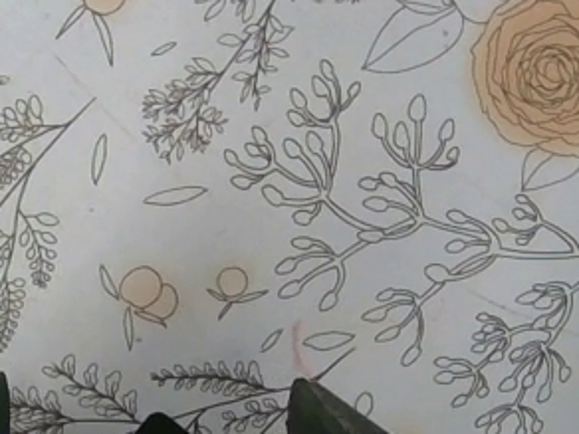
Point (528, 139) is less than 13 centimetres from camera, true? Return a boolean. -> False
Please compute the straight-line distance between point (391, 256) and point (56, 222). No need to be exact. Reply in plain English. -> Between point (391, 256) and point (56, 222), the distance is 8 centimetres.
What's the distance from my viewpoint to point (494, 143)? No need to be exact. Reply in plain English. -> In this image, the depth of point (494, 143) is roughly 19 centimetres.
Is point (574, 419) at less than 10 centimetres from the camera? Return a boolean. -> False
Checking: how far is point (274, 385) from my camera right now? No need to be exact. Reply in plain English. -> Relative to the camera, point (274, 385) sits at a depth of 17 centimetres.
If I'm looking through this camera, how far away is point (56, 222)? No need to be exact. Reply in plain English. -> The z-distance from the camera to point (56, 222) is 17 centimetres.
From this vantage point, how far off is point (153, 379)? No need to be exact. Reply in plain English. -> From the lens, point (153, 379) is about 17 centimetres away.
